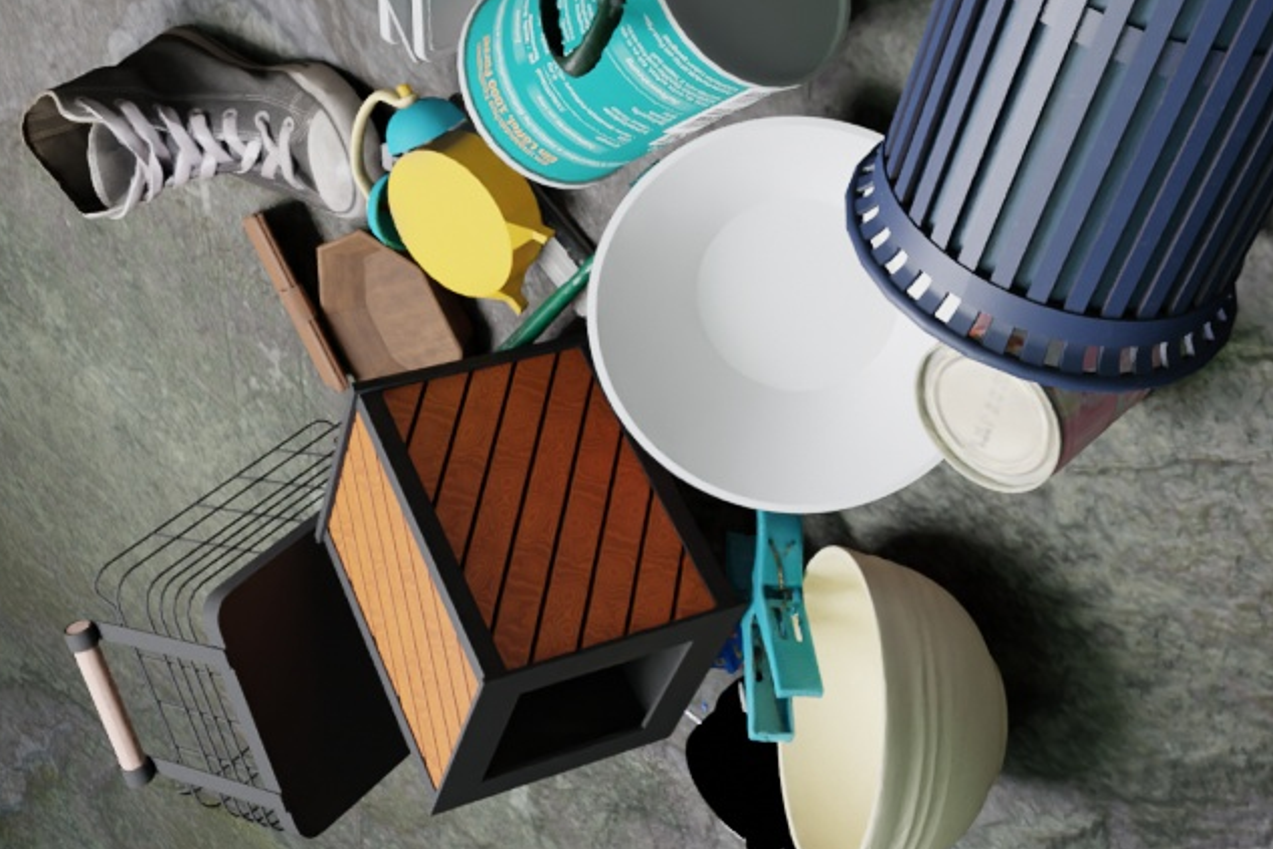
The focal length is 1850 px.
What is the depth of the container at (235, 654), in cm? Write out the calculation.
Edges: (243, 467), (316, 836)
True size ≈ 22.5 cm
Size in pixels = √((316 - 243)² + (836 - 467)²) = 376 px
Depth = focal length · true size / size in pixels = 1850 · 22.5 / 376 = 110.7 cm
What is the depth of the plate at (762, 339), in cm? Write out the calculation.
Edges: (772, 116), (772, 513)
True size ≈ 17.0 cm
Size in pixels = 513 - 116 = 397 px
Depth = focal length · true size / size in pixels = 1850 · 17.0 / 397 = 79.2 cm
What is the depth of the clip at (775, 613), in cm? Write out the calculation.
Edges: (758, 511), (787, 742)
True size ≈ 11.4 cm
Size in pixels = √((787 - 758)² + (742 - 511)²) = 233 px
Depth = focal length · true size / size in pixels = 1850 · 11.4 / 233 = 90.5 cm
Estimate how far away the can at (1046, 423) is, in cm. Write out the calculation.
Edges: (925, 360), (1135, 405)
True size ≈ 8.3 cm
Size in pixels = √((1135 - 925)² + (405 - 360)²) = 215 px
Depth = focal length · true size / size in pixels = 1850 · 8.3 / 215 = 71.4 cm
